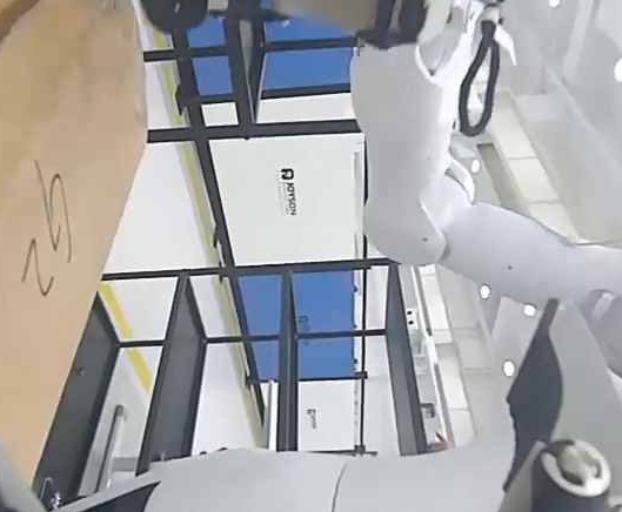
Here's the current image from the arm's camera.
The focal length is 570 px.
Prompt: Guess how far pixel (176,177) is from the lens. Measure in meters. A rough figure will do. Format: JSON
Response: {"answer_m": 3.2}

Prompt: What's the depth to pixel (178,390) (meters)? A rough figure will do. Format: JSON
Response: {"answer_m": 1.6}

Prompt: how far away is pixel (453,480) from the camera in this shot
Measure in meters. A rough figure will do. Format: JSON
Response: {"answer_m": 0.5}

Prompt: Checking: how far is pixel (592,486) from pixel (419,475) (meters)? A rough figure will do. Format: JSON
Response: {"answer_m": 0.5}

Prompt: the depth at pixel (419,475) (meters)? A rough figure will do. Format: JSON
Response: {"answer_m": 0.5}

